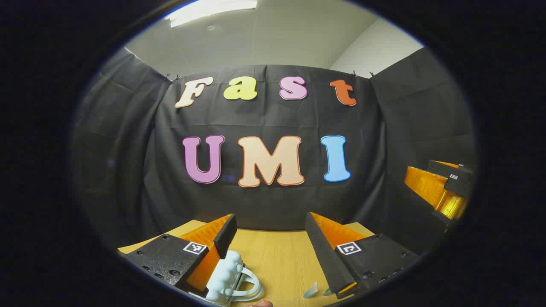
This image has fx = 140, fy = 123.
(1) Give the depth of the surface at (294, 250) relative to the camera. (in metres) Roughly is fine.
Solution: 0.45 metres
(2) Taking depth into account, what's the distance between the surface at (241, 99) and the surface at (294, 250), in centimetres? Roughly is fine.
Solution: 95 centimetres
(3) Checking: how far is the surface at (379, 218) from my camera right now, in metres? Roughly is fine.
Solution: 0.57 metres
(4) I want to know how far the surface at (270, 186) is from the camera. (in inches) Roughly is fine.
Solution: 27 inches
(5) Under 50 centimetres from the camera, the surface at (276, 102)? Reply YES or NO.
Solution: NO
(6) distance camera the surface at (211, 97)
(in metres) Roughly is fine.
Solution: 0.75 metres
